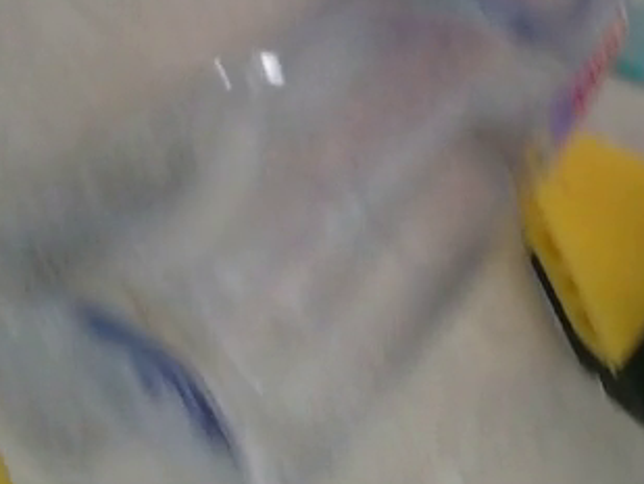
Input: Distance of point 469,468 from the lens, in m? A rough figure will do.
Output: About 0.19 m from the camera.
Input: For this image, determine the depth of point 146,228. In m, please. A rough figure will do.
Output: 0.14 m, roughly.
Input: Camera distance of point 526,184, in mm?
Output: It's about 208 mm away.
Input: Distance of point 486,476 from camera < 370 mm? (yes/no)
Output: Yes
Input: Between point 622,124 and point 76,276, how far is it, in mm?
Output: I get 234 mm.
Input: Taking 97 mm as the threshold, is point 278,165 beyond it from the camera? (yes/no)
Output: Yes
